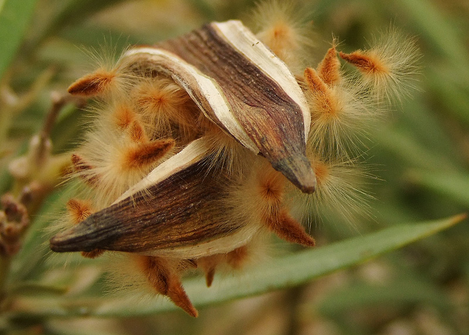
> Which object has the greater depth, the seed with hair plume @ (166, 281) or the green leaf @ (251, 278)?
The green leaf, it's more distant.
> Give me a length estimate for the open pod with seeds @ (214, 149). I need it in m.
Looks like 0.048 metres.
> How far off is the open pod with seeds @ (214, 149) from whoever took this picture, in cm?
About 8.6 centimetres.
